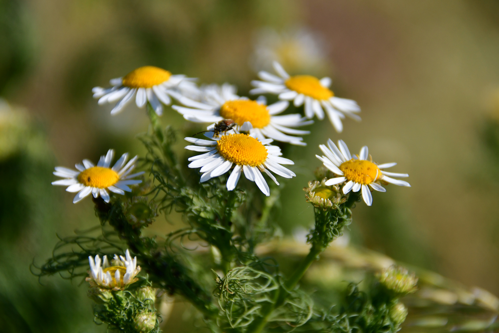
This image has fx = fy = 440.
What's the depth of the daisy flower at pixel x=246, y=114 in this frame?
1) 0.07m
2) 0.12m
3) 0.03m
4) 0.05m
2

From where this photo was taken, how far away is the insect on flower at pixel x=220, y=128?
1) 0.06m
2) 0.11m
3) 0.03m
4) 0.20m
2

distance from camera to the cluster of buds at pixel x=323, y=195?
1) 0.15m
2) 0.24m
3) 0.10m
3

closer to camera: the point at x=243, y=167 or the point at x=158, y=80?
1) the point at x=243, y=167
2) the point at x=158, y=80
1

